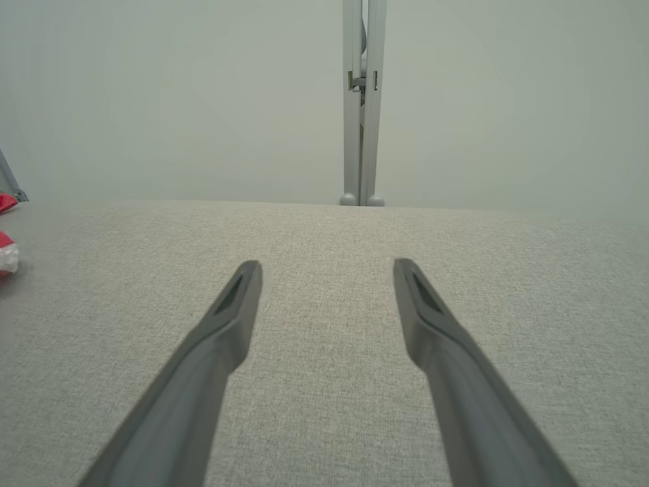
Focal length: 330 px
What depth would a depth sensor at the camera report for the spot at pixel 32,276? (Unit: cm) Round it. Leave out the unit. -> 32
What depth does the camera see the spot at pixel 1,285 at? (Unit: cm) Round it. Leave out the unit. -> 31
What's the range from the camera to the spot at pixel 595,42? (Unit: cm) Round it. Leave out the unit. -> 58
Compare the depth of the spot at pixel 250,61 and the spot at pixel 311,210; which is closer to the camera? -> spot at pixel 311,210
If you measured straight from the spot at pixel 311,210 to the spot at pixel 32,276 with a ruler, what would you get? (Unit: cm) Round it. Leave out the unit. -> 31
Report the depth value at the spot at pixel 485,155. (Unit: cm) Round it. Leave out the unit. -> 71
